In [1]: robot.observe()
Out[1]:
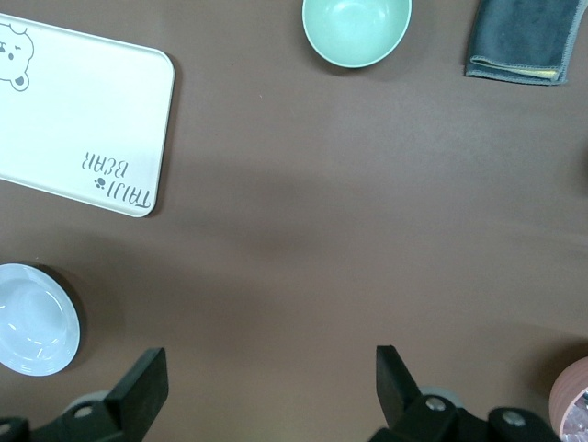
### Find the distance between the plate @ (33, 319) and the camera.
about 66.3 centimeters

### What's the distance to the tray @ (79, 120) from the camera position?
about 58.5 centimeters

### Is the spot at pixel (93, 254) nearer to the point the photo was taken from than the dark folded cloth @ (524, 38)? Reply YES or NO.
NO

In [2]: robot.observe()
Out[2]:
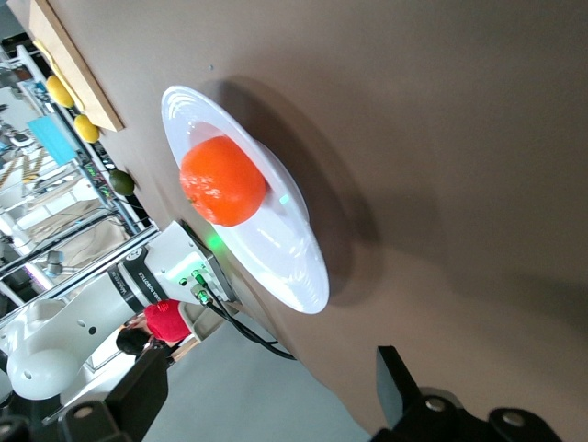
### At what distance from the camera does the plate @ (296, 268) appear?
about 31.3 centimeters

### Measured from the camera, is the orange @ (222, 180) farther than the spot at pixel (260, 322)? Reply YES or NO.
NO

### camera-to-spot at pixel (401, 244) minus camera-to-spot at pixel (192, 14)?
about -3.9 centimeters

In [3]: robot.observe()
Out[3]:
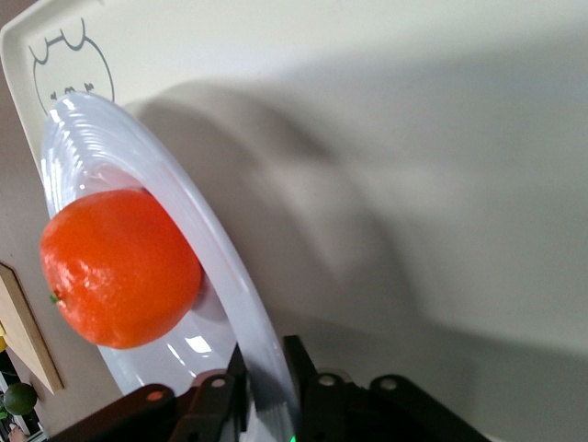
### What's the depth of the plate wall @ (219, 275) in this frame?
about 11.5 centimeters

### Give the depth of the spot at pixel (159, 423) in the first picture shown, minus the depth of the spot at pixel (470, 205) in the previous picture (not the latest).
52.2 centimeters

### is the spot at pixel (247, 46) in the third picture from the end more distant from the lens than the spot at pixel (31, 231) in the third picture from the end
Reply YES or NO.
NO

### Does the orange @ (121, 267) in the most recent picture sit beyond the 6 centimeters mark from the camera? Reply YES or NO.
YES

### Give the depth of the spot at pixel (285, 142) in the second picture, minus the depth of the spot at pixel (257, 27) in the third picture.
12.7 centimeters

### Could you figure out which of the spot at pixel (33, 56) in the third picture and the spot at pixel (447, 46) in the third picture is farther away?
the spot at pixel (33, 56) in the third picture

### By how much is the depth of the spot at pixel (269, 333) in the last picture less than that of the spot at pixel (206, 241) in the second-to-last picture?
60.3 centimeters

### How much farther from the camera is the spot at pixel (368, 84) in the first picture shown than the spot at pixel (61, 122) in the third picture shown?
34.4 centimeters

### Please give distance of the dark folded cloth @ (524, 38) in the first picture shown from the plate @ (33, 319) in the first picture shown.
about 91.6 centimeters

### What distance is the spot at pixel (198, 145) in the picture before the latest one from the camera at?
about 28.8 centimeters

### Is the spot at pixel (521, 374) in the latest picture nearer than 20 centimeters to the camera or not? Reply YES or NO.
YES

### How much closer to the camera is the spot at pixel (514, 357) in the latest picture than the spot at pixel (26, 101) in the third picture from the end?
48.7 centimeters

